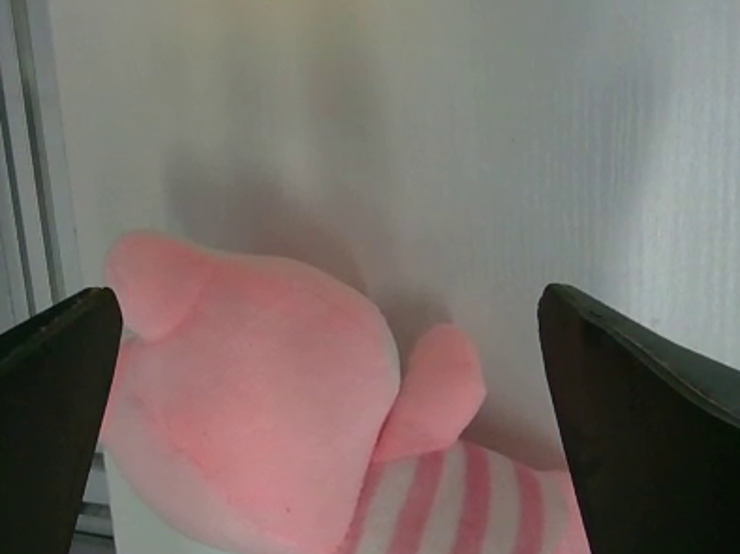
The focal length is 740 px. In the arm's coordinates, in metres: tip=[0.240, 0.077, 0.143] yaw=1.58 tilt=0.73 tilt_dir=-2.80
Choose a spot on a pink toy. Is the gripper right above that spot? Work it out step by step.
Pink toy: pixel (263, 425)
Where the gripper would land: (429, 201)
Error right in the image ~ -0.035 m
Error up in the image ~ -0.056 m
Image right, in the arm's axes = (cos(yaw), sin(yaw)) = (cos(1.58), sin(1.58)) = (-0.009, 1.000)
Image up, in the arm's axes = (-sin(yaw), cos(yaw)) = (-1.000, -0.009)
Move = error right * image right + error up * image up = -0.035 * (-0.009, 1.000) + (-0.056) * (-1.000, -0.009) = (0.056, -0.034) m
Target = tip + move = (0.240, 0.077) + (0.056, -0.034) = (0.296, 0.043) m
Distance to move = sqrt(0.056**2 + (-0.034)**2) = 0.066 m
Lined up (within 0.02 m)? 0.066 >= 0.02, so no
